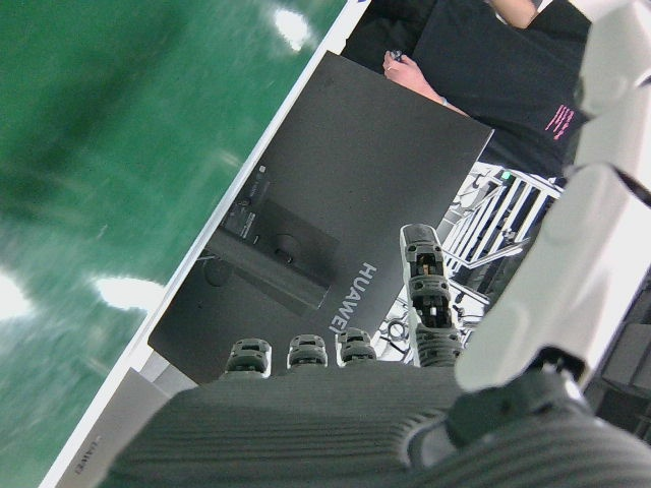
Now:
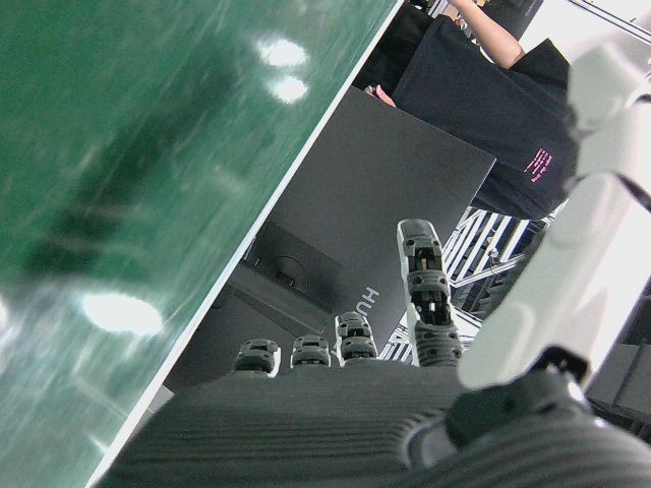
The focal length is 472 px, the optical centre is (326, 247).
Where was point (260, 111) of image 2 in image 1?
[215, 71]
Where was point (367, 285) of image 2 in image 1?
[364, 260]
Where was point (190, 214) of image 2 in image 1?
[144, 175]
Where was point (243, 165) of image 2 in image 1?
[202, 127]
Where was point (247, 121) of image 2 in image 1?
[200, 81]
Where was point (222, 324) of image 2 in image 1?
[222, 301]
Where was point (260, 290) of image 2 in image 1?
[257, 266]
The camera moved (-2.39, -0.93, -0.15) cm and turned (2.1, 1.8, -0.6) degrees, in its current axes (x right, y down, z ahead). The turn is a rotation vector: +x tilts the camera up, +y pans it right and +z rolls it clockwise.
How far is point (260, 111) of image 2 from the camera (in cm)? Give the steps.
Same point in image 1: (215, 71)
Lens distortion: small
Corrected for the turn = (215, 71) rotated by (-2.1, -1.8, 0.6) degrees = (203, 88)
Parallax in x = 203 - 260 = -57 px
Pixels from centre = 203 - 326 = -123 px
Depth = (focal length * move right - pixels from centre * move ahead) / parallax = (472 * (-2.39) - (-123) * (-0.15)) / (-57) = (-1128.08 - 18.45) / (-57) = -1146.53 / (-57) = 20.1 cm
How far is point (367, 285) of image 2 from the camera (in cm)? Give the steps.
Same point in image 1: (364, 260)
Lens distortion: small
Corrected for the turn = (364, 260) rotated by (-2.1, -1.8, 0.6) degrees = (349, 278)
Parallax in x = 349 - 367 = -18 px
Pixels from centre = 349 - 326 = 23 px
Depth = (focal length * move right - pixels from centre * move ahead) / parallax = (472 * (-2.39) - 23 * (-0.15)) / (-18) = (-1128.08 - (-3.45)) / (-18) = -1124.63 / (-18) = 62.5 cm
